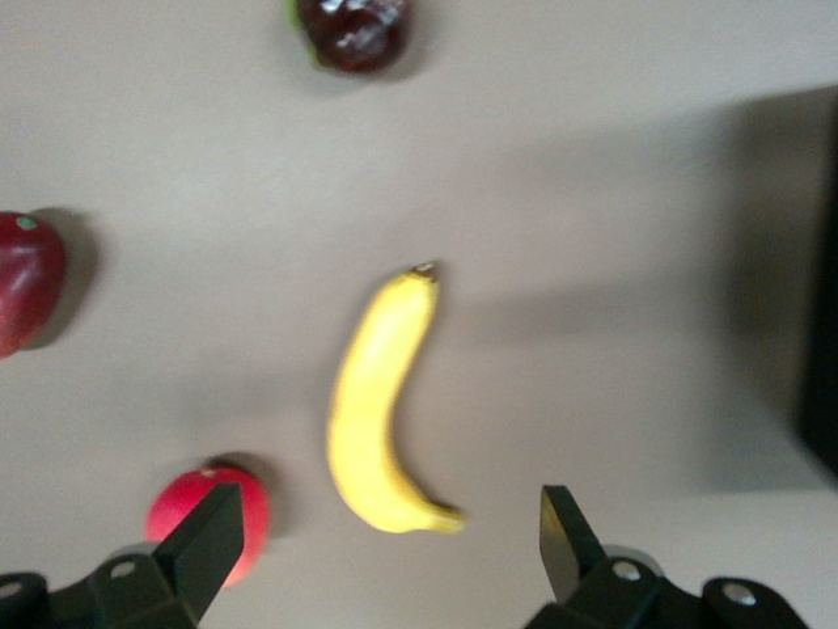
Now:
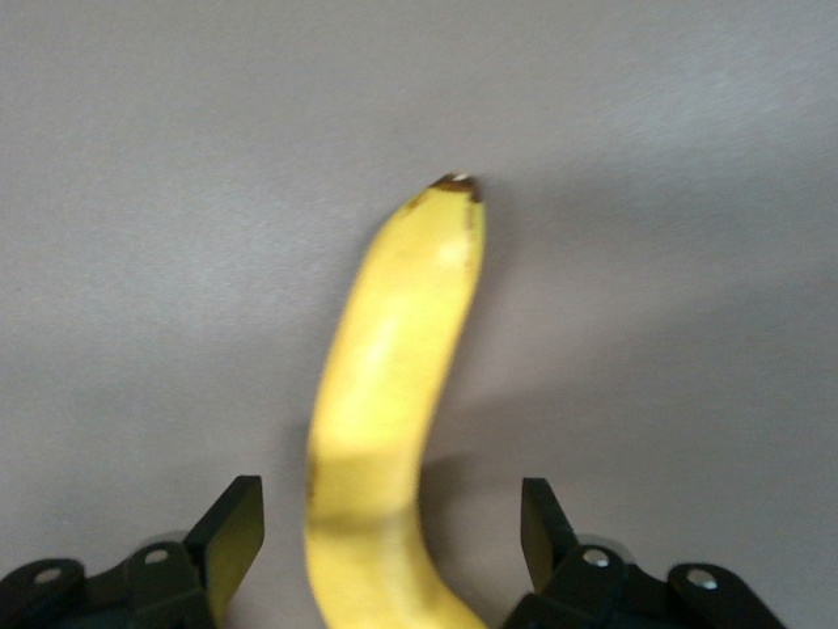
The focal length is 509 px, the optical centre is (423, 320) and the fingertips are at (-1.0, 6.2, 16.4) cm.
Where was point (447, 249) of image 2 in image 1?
[414, 307]
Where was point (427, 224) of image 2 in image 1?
[404, 294]
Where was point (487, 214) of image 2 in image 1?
[439, 287]
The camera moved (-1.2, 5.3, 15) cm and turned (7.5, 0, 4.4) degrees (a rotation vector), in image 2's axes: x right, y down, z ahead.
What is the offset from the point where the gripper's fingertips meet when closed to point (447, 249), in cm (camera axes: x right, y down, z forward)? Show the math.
Match in image 1: (414, 307)
Lens distortion: small
With the camera's turn undone = (414, 307) rotated by (-7.5, 0, -4.4) degrees = (416, 374)
Disparity in y = 374 - 249 = 125 px
Pixels from centre = 374 - 320 = 54 px
Depth = (focal length · move down - pixels from centre · move ahead) / disparity = (509 · 5.3 - 54 · 15) / 125 = (2697.7 - 810) / 125 = 1887.7 / 125 = 15.1 cm
Right of the camera = (x - centre x) · depth / focal length = (447 - 423) · 15.1 / 509 = 0.7 cm
Down from the camera = (y - centre y) · depth / focal length = (249 - 320) · 15.1 / 509 = -2.1 cm
Offset = (right, down, depth) - fingertips = (0.7, -2.1, 15.1) - (-1.0, 6.2, 16.4) = (1.7, -8.3, -1.3) cm
Between the fingers? no
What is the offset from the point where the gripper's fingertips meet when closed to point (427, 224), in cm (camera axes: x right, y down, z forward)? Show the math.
Match in image 1: (404, 294)
Lens distortion: small
With the camera's turn undone = (404, 294) rotated by (-7.5, 0, -4.4) degrees = (405, 362)
Disparity in y = 362 - 224 = 138 px
Pixels from centre = 362 - 320 = 42 px
Depth = (focal length · move down - pixels from centre · move ahead) / disparity = (509 · 5.3 - 42 · 15) / 138 = (2697.7 - 630) / 138 = 2067.7 / 138 = 15.0 cm
Right of the camera = (x - centre x) · depth / focal length = (427 - 423) · 15.0 / 509 = 0.1 cm
Down from the camera = (y - centre y) · depth / focal length = (224 - 320) · 15.0 / 509 = -2.8 cm
Offset = (right, down, depth) - fingertips = (0.1, -2.8, 15.0) - (-1.0, 6.2, 16.4) = (1.1, -9.0, -1.4) cm
Between the fingers? no
